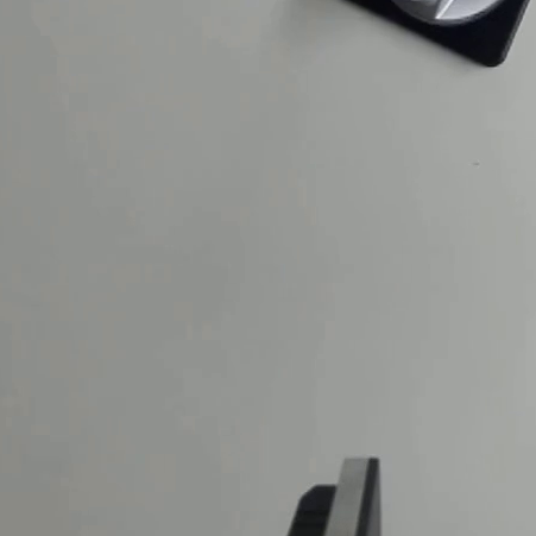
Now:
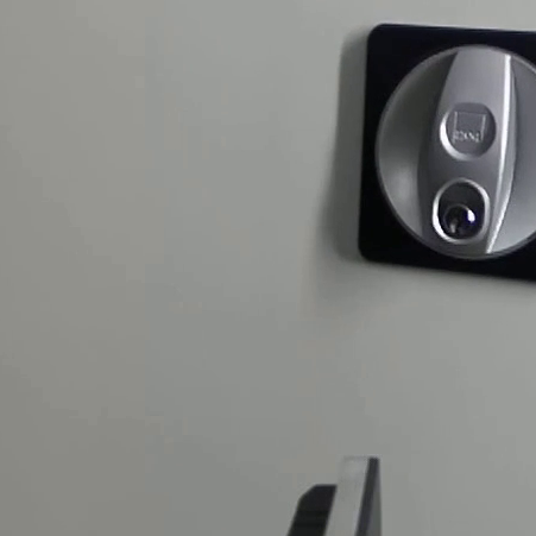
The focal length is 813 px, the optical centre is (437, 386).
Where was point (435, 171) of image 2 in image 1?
out of view
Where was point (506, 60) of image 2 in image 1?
out of view
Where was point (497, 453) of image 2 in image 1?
[398, 202]
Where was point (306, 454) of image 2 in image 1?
[241, 157]
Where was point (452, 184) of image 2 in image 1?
out of view
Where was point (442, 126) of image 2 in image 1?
out of view
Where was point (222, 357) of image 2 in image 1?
[190, 46]
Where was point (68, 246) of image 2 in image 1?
out of view
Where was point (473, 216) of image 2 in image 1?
out of view
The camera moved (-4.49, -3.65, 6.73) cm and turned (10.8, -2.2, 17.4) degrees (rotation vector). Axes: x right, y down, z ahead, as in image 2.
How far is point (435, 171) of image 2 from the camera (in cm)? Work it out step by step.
Same point in image 1: out of view, so can't triangulate
Depth ≈ 31.2 cm
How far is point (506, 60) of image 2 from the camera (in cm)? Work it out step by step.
Same point in image 1: out of view, so can't triangulate
Depth ≈ 30.2 cm
